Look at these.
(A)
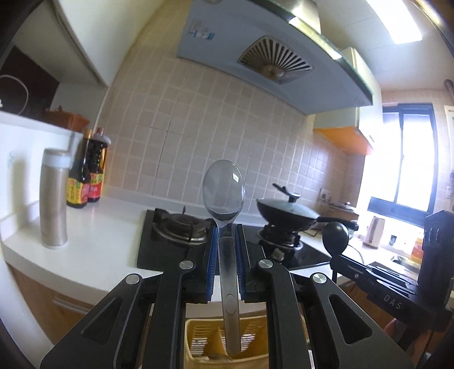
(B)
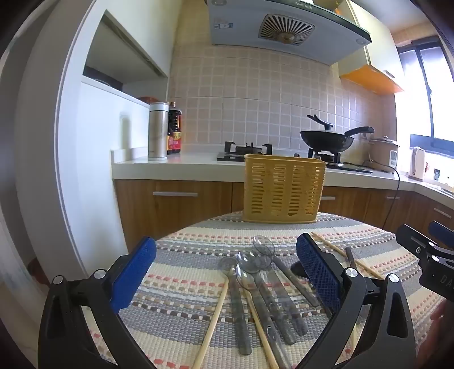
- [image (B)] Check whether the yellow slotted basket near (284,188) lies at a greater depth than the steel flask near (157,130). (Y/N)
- N
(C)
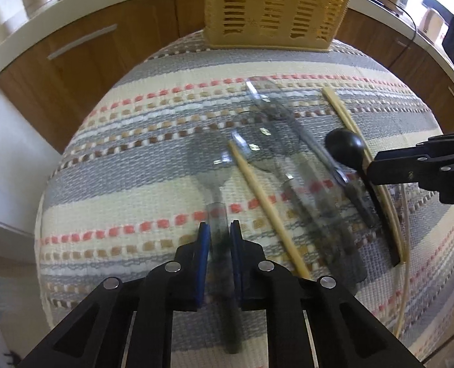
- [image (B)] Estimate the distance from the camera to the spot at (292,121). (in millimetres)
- The camera is 1026 millimeters from the spot at (292,121).
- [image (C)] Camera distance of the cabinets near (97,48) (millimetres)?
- 237 millimeters or so.
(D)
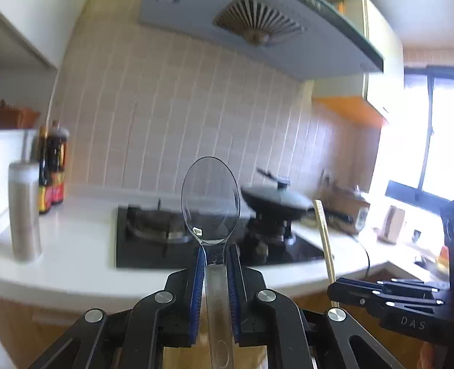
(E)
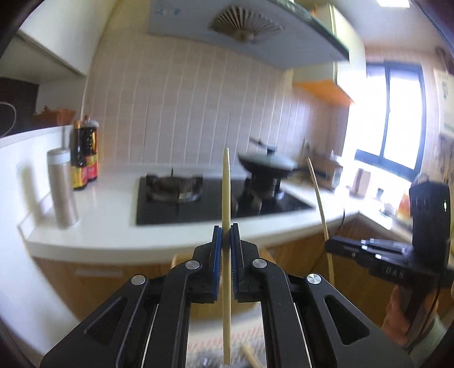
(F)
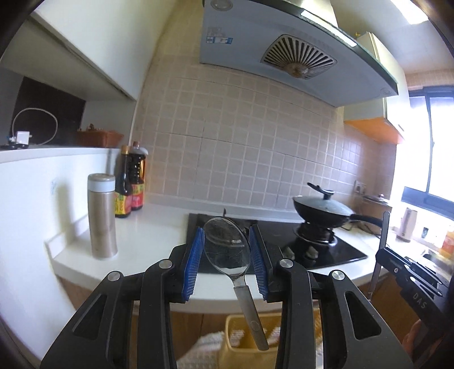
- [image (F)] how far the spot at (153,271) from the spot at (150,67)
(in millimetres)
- Straight line: 976 millimeters.
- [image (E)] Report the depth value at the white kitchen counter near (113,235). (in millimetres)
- Depth: 342 millimeters.
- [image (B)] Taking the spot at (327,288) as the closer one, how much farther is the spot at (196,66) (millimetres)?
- It's 850 millimeters deeper.
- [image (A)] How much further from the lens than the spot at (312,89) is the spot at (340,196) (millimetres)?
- Roughly 567 millimeters.
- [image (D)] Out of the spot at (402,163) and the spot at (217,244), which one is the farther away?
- The spot at (402,163) sits farther back.
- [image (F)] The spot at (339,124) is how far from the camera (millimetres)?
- Approximately 922 millimeters.
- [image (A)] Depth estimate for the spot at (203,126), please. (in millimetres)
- I'd say 801 millimeters.
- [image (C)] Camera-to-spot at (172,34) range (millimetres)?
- Somewhere near 279 millimeters.
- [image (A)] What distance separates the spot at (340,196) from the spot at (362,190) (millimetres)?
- Around 219 millimeters.
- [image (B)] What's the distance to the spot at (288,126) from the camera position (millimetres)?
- Close to 1035 millimeters.
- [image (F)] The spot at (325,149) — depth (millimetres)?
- I'd estimate 938 millimeters.
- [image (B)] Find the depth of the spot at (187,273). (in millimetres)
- Estimated at 229 millimeters.
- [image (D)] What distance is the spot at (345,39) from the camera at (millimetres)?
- Roughly 591 millimeters.
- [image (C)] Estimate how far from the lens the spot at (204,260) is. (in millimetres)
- Roughly 86 millimeters from the viewpoint.
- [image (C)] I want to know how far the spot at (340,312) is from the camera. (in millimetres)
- That's 50 millimeters.
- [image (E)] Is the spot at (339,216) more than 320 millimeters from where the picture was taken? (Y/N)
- Y
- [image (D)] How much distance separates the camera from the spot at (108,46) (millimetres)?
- 694 millimeters or so.
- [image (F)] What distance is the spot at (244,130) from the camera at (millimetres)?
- Somewhere near 837 millimeters.
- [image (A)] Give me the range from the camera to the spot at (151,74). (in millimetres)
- 655 millimeters from the camera.
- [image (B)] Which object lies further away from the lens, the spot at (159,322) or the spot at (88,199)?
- My answer is the spot at (88,199).
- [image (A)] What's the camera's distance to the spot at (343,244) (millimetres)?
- Estimated at 159 millimeters.
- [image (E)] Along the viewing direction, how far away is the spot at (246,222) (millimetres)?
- I'd say 526 millimeters.
